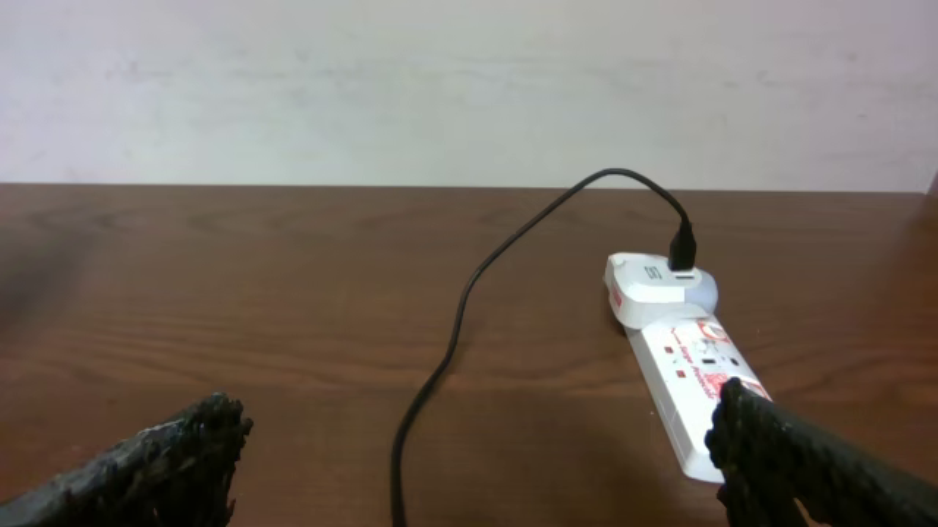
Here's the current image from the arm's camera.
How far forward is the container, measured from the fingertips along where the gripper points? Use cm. I'd need a view that shows the container, and this one doesn't.
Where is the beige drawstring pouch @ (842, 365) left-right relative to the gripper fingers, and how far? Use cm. This photo doesn't show any beige drawstring pouch.
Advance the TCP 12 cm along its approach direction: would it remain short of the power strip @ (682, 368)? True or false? True.
